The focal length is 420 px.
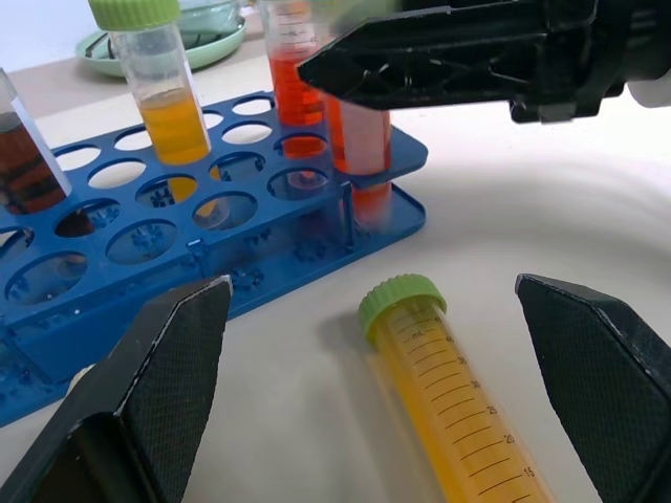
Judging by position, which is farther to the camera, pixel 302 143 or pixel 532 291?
pixel 302 143

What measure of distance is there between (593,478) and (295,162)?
168mm

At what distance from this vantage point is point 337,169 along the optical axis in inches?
7.70

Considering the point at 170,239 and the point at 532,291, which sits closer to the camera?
the point at 532,291

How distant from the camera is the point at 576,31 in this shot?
107mm

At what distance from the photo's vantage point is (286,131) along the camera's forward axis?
9.07 inches

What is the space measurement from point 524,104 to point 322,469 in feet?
0.44

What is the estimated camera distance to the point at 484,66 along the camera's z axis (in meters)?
0.12

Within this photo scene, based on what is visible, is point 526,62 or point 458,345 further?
point 458,345

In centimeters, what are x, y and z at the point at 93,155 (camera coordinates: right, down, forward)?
(-16.2, -6.6, 27.7)

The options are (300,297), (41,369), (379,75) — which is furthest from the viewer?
(300,297)

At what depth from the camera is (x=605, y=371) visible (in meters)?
0.07

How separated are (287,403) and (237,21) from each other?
46.0cm

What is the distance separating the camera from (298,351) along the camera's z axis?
177mm

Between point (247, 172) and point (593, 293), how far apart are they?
0.557 feet

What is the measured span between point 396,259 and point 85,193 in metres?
0.15

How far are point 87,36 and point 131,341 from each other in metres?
0.60

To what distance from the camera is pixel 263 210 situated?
176mm

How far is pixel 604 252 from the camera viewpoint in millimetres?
203

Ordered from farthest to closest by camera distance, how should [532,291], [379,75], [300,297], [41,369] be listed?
[300,297] → [41,369] → [379,75] → [532,291]

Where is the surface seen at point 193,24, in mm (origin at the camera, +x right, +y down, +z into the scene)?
(-151, -245, 440)

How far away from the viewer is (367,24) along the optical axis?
0.12 meters

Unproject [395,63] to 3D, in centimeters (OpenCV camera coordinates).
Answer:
(1.7, -5.4, 11.8)
